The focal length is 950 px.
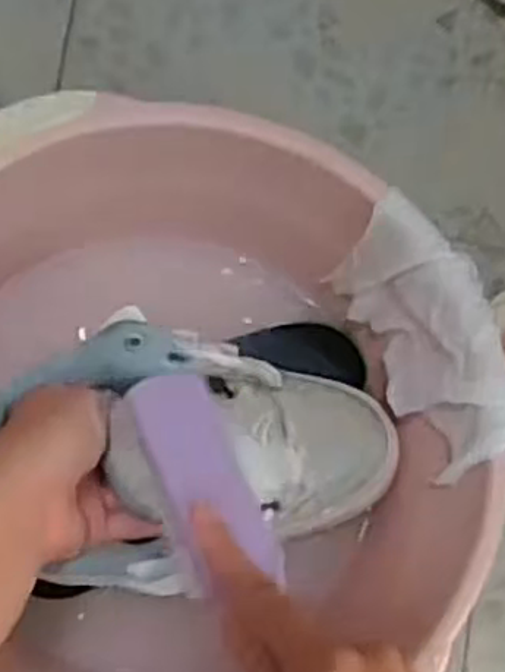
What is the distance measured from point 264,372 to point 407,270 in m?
0.089

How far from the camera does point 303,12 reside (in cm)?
64.8

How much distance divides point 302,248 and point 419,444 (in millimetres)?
127

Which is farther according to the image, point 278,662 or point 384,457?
point 384,457

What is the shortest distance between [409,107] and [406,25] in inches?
2.23

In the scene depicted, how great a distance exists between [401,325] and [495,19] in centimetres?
27.3

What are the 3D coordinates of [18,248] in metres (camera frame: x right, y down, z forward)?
(-0.129, -0.047, 0.527)

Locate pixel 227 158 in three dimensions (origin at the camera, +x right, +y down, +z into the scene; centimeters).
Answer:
(-1.5, -9.7, 55.1)

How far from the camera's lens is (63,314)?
0.541m

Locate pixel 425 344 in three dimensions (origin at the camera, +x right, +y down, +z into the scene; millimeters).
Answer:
(88, 6, 498)

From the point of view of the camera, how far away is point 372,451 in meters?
0.515

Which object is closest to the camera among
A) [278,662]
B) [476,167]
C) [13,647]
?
[278,662]

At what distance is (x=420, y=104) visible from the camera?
651 mm

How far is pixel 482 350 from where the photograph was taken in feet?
1.544

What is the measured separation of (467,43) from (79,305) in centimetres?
32.1

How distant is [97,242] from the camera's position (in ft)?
1.786

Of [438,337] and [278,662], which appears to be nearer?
[278,662]

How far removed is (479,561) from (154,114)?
0.258m

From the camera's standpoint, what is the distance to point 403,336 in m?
0.514

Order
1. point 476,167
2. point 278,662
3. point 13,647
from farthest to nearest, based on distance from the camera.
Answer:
point 476,167 > point 13,647 > point 278,662

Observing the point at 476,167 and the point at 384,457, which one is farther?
the point at 476,167

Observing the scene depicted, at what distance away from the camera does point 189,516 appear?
1.254 feet

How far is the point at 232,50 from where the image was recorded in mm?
632
